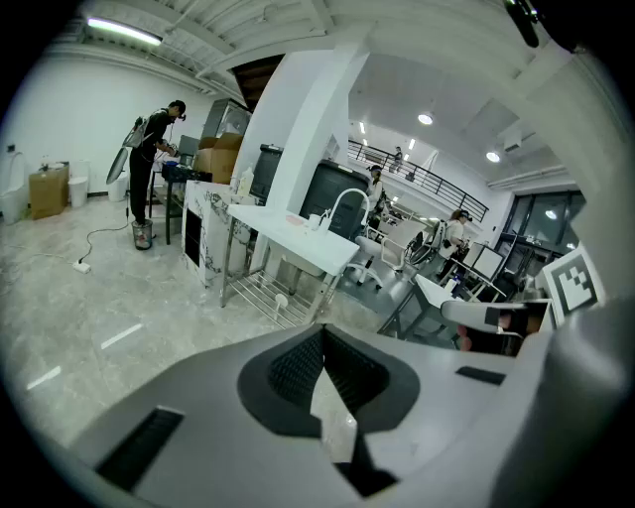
the depth at the spot at pixel column 229, row 311? Answer in a sentence.
I'd say 41 inches.
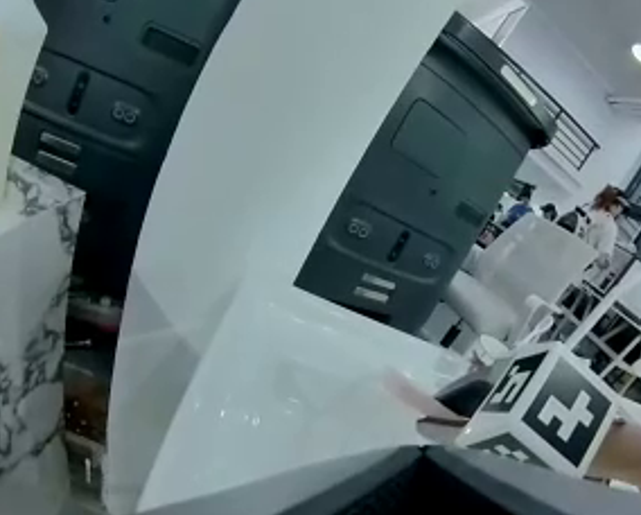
the depth at the spot at pixel column 111, row 414? Answer in a sentence.
I'd say 23 inches.
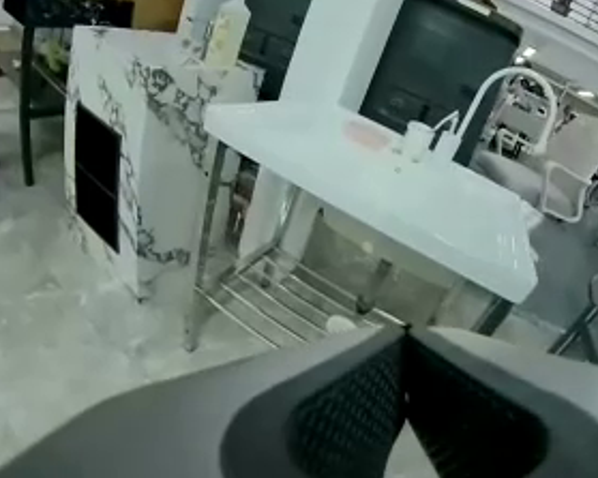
the depth at the spot at pixel column 283, row 290? Answer in a sentence.
I'd say 56 inches.
